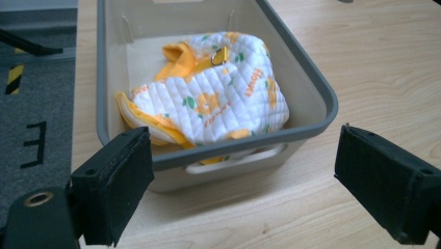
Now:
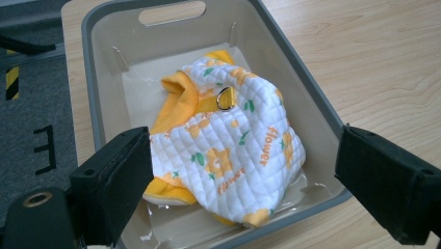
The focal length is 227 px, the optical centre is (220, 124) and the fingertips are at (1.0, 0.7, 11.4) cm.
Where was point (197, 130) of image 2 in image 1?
[190, 77]
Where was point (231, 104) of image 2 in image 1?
[223, 60]
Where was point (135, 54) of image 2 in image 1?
[141, 29]
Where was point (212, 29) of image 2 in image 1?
[213, 15]
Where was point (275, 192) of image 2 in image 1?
[257, 118]
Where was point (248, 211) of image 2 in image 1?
[230, 131]
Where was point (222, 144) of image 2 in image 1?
[212, 89]
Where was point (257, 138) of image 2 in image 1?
[244, 76]
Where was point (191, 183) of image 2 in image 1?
[181, 121]
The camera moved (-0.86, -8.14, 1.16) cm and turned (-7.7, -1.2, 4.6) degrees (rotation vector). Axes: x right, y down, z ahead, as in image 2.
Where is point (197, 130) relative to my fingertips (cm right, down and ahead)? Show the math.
In image 1: (190, 77)
Lens distortion: small
Without the rotation = (190, 77) rotated by (7.7, 1.2, -4.6) degrees = (189, 47)
Disparity in y = 47 - 130 = -83 px
Pixels from centre = 47 - 124 = -77 px
Depth = (focal length * move down - pixels from centre * move ahead) / disparity = (227 * (-8.14) - (-77) * 1.16) / (-83) = (-1847.78 - (-89.32)) / (-83) = -1758.46 / (-83) = 21.2 cm
Right of the camera = (x - centre x) * depth / focal length = (197 - 220) * 21.2 / 227 = -2.1 cm
Down from the camera = (y - centre y) * depth / focal length = (130 - 124) * 21.2 / 227 = 0.6 cm
From the fingertips = (right, down, depth) - fingertips = (-2.1, 0.6, 21.2) - (1.0, 0.7, 11.4) = (-3.1, -0.1, 9.8) cm
If I closed now, would that point be between the fingertips? no
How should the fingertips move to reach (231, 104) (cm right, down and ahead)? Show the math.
In image 1: (223, 60)
Lens distortion: small
Without the rotation = (223, 60) rotated by (7.7, 1.2, -4.6) degrees = (221, 25)
Disparity in y = 25 - 104 = -79 px
Pixels from centre = 25 - 124 = -99 px
Depth = (focal length * move down - pixels from centre * move ahead) / disparity = (227 * (-8.14) - (-99) * 1.16) / (-79) = (-1847.78 - (-114.84)) / (-79) = -1732.94 / (-79) = 21.9 cm
Right of the camera = (x - centre x) * depth / focal length = (231 - 220) * 21.9 / 227 = 1.1 cm
Down from the camera = (y - centre y) * depth / focal length = (104 - 124) * 21.9 / 227 = -1.9 cm
From the fingertips = (right, down, depth) - fingertips = (1.1, -1.9, 21.9) - (1.0, 0.7, 11.4) = (0.1, -2.6, 10.5) cm
If I closed now, would that point be between the fingertips? no
